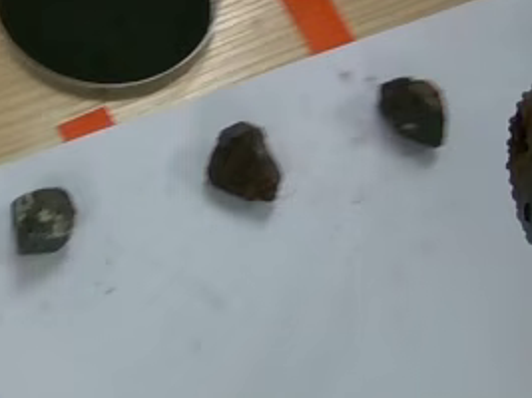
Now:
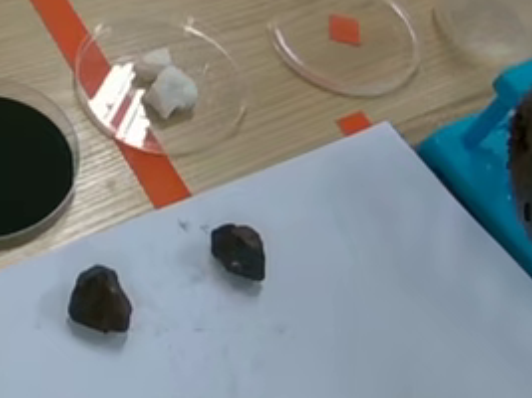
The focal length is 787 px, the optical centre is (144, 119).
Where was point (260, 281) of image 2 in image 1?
[436, 147]
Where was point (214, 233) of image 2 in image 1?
[384, 88]
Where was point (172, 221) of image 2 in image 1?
[331, 71]
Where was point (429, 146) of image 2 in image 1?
out of view
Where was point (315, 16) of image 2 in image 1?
out of view
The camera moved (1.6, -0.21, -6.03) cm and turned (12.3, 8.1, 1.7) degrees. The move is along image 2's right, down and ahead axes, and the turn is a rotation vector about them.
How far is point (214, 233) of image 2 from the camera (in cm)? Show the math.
Match in image 1: (384, 88)
Lens distortion: small
Corrected for the turn = (384, 88) rotated by (-12.3, -8.1, -1.7) degrees = (270, 251)
Shift in x = 270 - 214 = 56 px
Pixels from centre = 270 - 144 = 126 px
Depth = (focal length · move right - pixels from centre · move ahead) / shift = (787 · 1.6 - 126 · (-6.03)) / 56 = (1259.2 - (-759.78)) / 56 = 2018.98 / 56 = 36.1 cm
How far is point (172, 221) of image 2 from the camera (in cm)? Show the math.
Match in image 1: (331, 71)
Lens distortion: small
Corrected for the turn = (331, 71) rotated by (-12.3, -8.1, -1.7) degrees = (218, 237)
Shift in x = 218 - 172 = 46 px
Pixels from centre = 218 - 144 = 74 px
Depth = (focal length · move right - pixels from centre · move ahead) / shift = (787 · 1.6 - 74 · (-6.03)) / 46 = (1259.2 - (-446.22)) / 46 = 1705.42 / 46 = 37.1 cm
